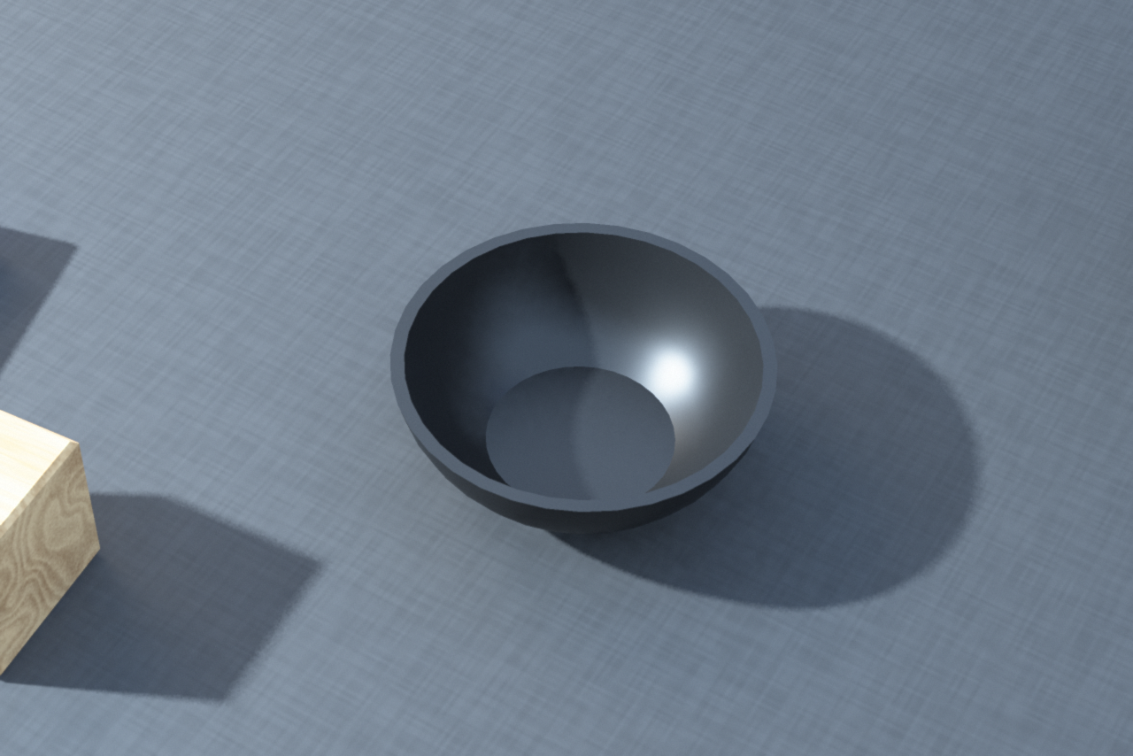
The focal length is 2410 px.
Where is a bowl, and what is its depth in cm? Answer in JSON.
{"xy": [582, 375], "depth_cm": 54.9}
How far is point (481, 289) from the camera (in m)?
0.542
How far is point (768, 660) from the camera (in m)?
0.503
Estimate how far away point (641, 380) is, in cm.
54.8
